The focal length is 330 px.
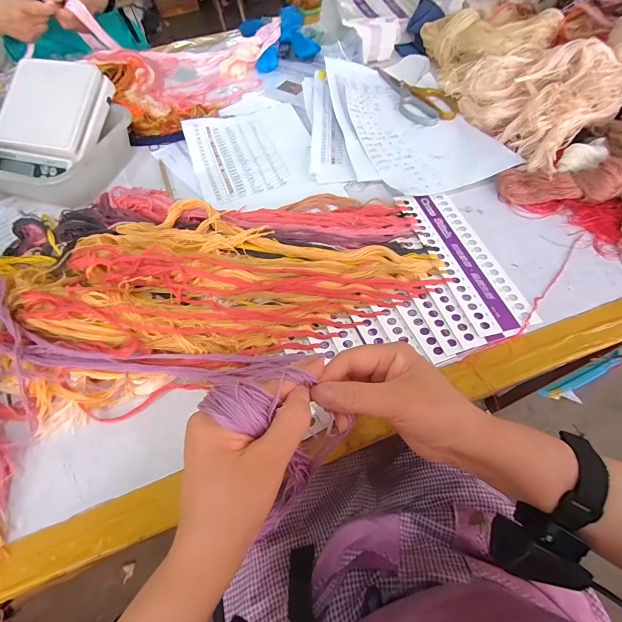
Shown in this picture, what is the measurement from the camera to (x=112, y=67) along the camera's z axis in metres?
0.686

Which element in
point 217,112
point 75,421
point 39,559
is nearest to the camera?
point 39,559

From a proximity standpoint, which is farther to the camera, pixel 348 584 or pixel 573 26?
pixel 573 26

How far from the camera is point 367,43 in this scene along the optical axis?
0.680 m

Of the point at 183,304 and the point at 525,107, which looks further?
the point at 525,107

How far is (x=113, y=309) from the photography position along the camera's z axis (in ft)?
1.178

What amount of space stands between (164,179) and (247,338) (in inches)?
13.35

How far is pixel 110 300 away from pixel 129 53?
0.673m

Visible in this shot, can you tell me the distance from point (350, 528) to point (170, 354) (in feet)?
1.032

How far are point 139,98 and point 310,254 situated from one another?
499 mm

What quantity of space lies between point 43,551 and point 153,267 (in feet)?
0.936

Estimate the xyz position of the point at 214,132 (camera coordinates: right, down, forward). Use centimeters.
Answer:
(-17.2, -31.8, 59.6)

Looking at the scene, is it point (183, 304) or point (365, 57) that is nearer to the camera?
point (183, 304)

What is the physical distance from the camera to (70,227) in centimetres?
42.0

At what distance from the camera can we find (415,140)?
569 mm

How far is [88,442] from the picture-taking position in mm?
339

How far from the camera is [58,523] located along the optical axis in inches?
12.08

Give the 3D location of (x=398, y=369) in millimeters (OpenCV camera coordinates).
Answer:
(66, 44, 252)

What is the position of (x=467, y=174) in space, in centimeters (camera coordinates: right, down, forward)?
(23.8, -20.7, 50.7)

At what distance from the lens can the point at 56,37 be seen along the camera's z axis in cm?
76.8

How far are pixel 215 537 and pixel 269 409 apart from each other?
74mm

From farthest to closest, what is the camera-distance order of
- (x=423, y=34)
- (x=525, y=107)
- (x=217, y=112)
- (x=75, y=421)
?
(x=423, y=34) > (x=217, y=112) > (x=525, y=107) > (x=75, y=421)

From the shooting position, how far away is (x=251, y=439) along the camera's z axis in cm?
21.2
